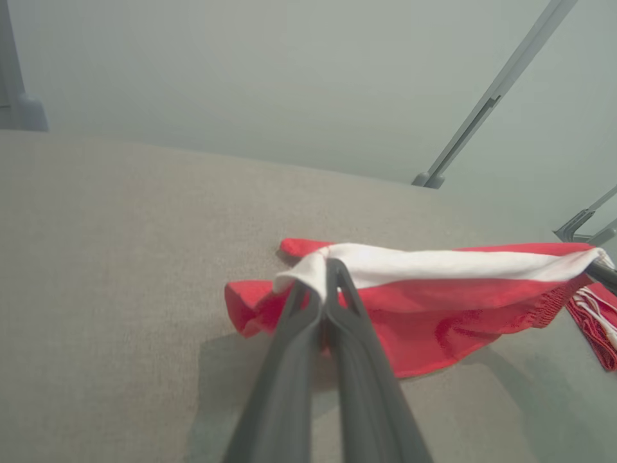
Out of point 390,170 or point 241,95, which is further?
point 390,170

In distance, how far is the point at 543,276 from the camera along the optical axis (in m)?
0.216

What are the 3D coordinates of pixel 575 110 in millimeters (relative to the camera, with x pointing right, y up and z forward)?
(779, 353, 850)

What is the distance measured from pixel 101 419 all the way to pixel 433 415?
0.858 ft

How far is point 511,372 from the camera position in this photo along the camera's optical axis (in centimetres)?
34.2

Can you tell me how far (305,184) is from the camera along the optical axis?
1.482 feet

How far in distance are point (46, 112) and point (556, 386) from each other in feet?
2.935

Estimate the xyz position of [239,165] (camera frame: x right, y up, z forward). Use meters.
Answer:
(-0.094, 0.089, 0.433)

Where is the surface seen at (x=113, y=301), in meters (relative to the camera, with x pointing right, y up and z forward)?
(-0.155, -0.055, 0.258)

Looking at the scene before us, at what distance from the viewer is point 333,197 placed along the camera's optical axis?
17.63 inches

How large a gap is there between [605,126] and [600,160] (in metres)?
0.177

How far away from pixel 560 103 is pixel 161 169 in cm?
102.5

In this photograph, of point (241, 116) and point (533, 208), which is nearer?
point (241, 116)

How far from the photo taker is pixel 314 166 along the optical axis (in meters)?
0.812

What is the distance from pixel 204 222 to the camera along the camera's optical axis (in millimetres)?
340

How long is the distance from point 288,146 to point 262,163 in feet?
1.008

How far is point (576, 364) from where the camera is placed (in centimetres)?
39.7

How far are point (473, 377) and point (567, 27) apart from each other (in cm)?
84.2

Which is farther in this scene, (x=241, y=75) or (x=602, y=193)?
(x=602, y=193)

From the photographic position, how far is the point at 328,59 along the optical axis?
61.3cm

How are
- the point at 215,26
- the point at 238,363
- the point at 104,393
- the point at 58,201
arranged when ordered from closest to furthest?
the point at 104,393, the point at 238,363, the point at 58,201, the point at 215,26

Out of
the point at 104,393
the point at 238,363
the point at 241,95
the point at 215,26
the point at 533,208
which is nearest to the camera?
the point at 104,393

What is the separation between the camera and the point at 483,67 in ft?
2.298
